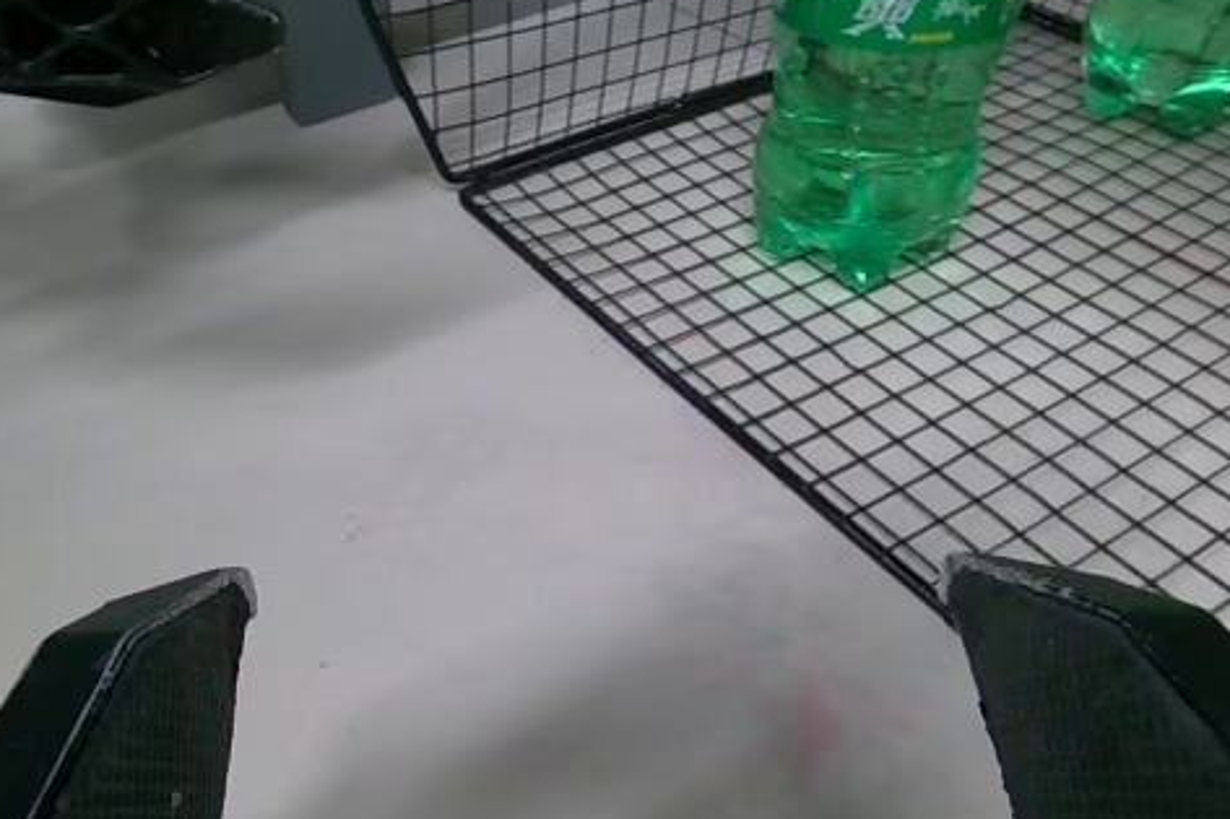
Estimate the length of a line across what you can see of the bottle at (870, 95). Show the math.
Real span ≈ 5.3 cm
Edge pixels: (775, 84), (979, 109)
Span in the image = √((979 − 775)² + (109 − 84)²) = 206 px
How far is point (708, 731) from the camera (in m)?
0.194
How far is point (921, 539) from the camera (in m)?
0.225
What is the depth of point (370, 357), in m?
0.275
